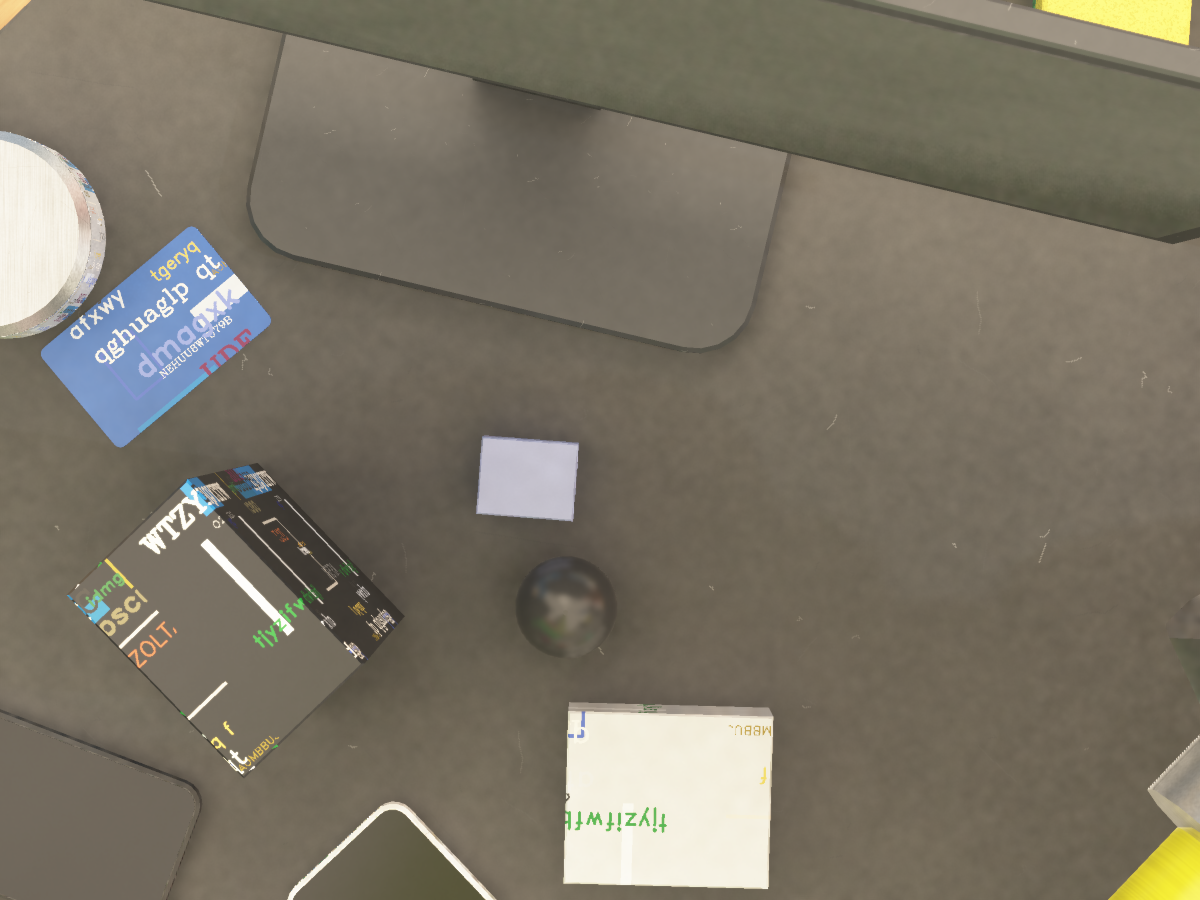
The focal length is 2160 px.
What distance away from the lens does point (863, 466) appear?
923 millimetres

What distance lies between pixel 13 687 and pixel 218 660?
199 mm

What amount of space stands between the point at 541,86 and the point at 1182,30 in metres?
0.281

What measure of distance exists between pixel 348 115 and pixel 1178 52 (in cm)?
46.7

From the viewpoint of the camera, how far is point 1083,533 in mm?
924

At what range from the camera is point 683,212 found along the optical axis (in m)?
0.910

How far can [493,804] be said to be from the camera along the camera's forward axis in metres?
0.928

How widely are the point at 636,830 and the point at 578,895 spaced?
0.162ft

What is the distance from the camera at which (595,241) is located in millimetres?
910

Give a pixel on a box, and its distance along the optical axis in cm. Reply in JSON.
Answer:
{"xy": [668, 795], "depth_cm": 90.1}

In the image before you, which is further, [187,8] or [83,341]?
[83,341]

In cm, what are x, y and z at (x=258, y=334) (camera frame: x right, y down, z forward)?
(-14.5, -4.9, 92.1)

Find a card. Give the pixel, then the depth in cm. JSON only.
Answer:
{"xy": [156, 337], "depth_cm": 92.1}

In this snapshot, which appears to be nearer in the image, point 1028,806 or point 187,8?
point 187,8

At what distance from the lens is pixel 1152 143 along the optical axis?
610 mm

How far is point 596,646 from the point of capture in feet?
2.941

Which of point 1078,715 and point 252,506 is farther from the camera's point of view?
point 1078,715

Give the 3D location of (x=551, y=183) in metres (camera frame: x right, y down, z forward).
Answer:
(-0.020, -0.112, 0.910)

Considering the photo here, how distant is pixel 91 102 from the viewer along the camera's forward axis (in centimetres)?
91.9
